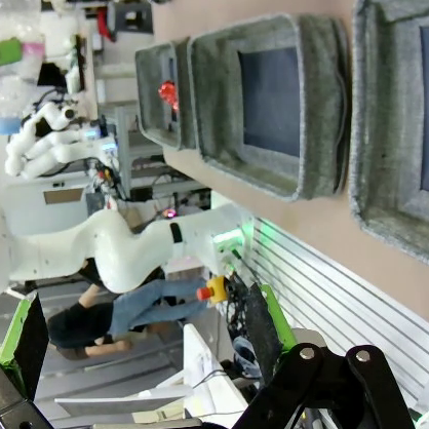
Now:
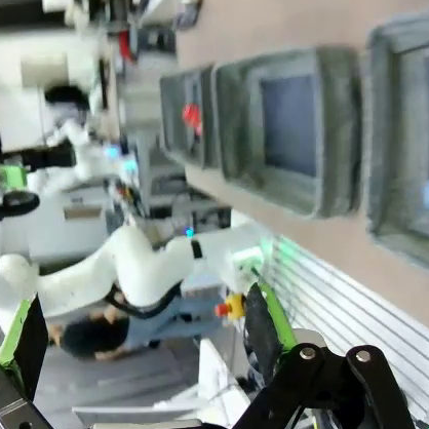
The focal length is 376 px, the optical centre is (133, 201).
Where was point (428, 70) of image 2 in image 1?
[422, 41]
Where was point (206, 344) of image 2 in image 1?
[190, 329]
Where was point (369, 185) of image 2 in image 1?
[356, 164]
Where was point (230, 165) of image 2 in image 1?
[207, 144]
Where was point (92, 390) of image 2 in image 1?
[76, 376]
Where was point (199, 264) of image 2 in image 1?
[179, 247]
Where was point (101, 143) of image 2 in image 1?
[79, 125]
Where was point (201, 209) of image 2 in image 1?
[182, 191]
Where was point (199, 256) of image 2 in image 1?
[179, 239]
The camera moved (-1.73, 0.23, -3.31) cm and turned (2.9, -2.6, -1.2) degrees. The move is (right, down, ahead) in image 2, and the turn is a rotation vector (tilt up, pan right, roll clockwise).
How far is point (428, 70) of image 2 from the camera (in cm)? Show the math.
Match in image 1: (422, 41)
Lens distortion: too large to triangulate
Depth ≈ 27.8 cm
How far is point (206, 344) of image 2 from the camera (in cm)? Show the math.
Match in image 1: (190, 329)
Lens distortion: too large to triangulate
Depth ≈ 118.0 cm
